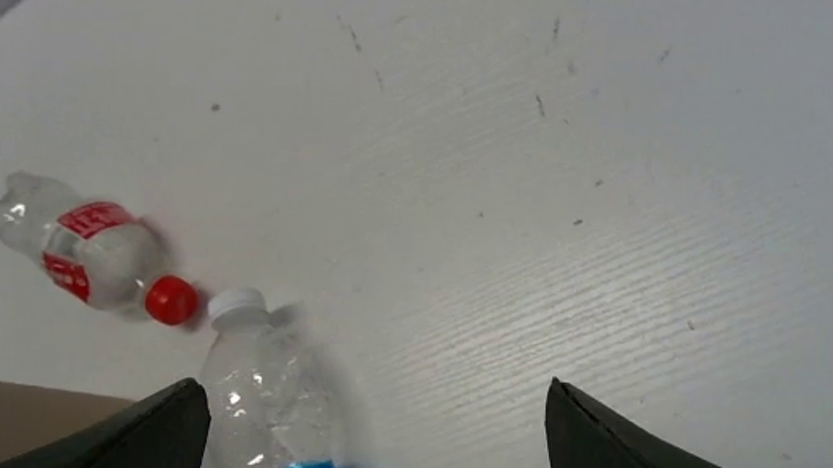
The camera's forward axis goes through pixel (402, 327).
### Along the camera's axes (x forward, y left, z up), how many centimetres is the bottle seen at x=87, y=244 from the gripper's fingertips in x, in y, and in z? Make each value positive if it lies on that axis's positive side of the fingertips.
(23.9, 18.8, 6.8)

